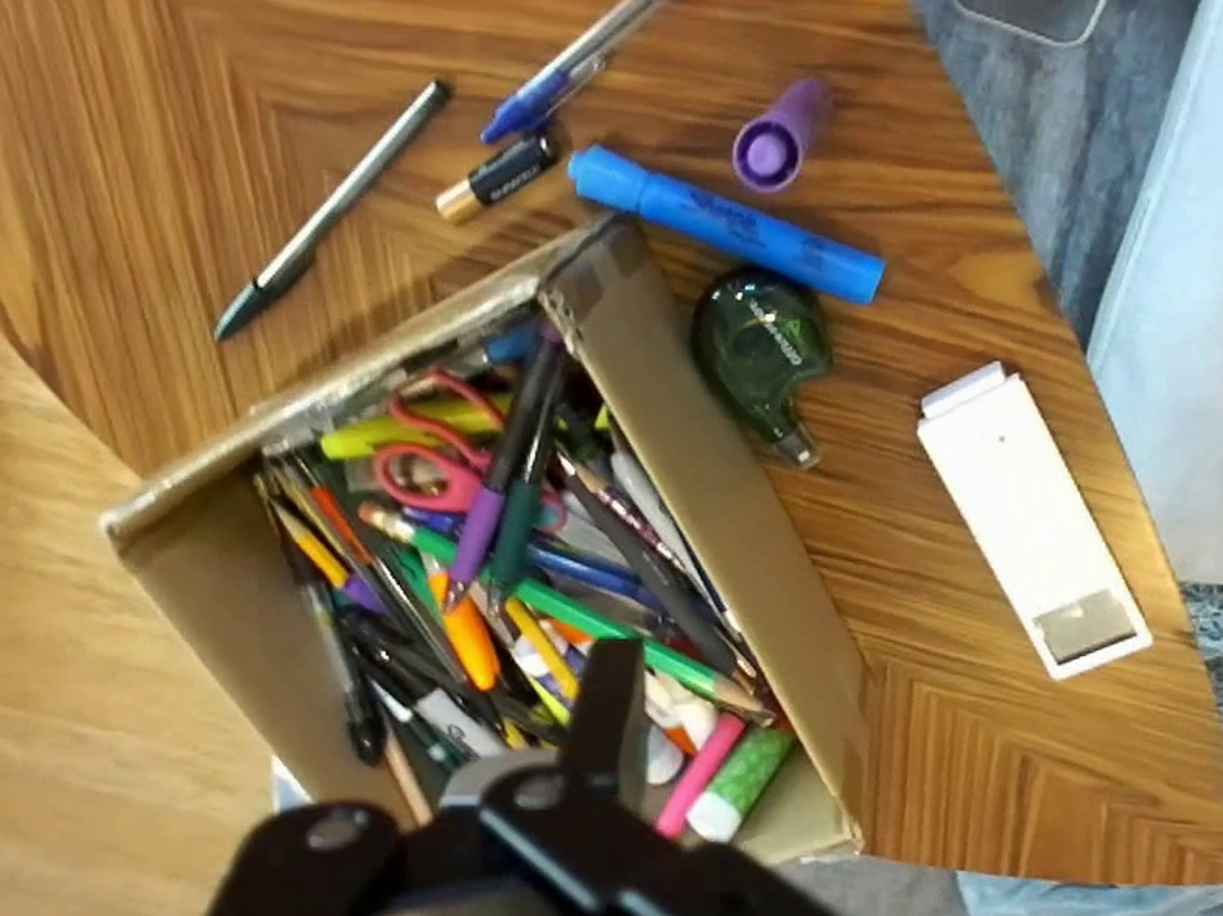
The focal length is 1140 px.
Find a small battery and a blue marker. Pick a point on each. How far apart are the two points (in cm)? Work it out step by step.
Small battery: at (526, 156), depth ≈ 41.3 cm
Blue marker: at (616, 184), depth ≈ 40.9 cm
Offset in the image plane ≈ 3.5 cm
Depth offset = 41.3 − 40.9 = 0.4 cm
Distance = √(offset in the image plane² + depth offset²) = √(3.5² + 0.4²) = 3.5 cm
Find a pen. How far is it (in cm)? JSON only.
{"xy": [285, 269], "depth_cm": 45.2}
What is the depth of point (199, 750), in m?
1.736
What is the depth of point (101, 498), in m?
1.544
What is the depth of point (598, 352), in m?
0.353
